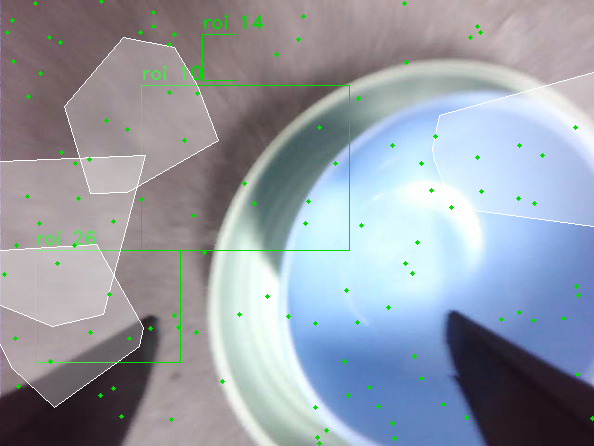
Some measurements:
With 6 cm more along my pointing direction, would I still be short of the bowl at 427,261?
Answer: Yes
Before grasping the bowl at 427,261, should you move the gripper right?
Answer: Yes
